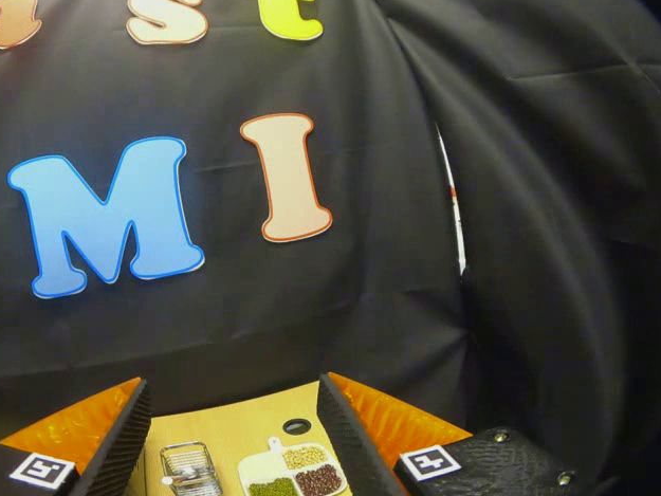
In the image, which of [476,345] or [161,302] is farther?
[476,345]

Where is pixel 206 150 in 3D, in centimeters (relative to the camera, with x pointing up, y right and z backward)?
(21.0, -22.4, -57.9)

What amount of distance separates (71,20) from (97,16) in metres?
0.060

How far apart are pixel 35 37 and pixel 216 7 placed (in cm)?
41.8

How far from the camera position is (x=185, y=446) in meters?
0.423

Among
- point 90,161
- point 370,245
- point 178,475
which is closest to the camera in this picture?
point 178,475

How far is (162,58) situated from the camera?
513 millimetres

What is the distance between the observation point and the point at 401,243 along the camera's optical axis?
754 mm

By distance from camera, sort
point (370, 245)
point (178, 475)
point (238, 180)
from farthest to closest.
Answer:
point (370, 245)
point (238, 180)
point (178, 475)

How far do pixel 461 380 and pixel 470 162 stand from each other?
0.553 m

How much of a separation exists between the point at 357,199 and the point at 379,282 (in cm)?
21.5

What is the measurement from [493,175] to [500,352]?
1.376ft

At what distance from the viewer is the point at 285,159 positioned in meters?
0.660

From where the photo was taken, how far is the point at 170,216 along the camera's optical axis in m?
0.550

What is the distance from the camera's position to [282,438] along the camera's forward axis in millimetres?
514

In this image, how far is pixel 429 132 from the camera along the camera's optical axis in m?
0.727

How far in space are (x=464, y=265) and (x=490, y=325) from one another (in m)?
0.161

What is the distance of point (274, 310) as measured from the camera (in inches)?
26.18

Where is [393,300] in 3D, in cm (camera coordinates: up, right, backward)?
(-13.5, 15.1, -76.4)

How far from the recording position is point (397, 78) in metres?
0.725

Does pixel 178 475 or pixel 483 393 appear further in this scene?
pixel 483 393

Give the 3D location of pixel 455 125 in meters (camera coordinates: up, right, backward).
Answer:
(0.295, 0.298, -0.676)
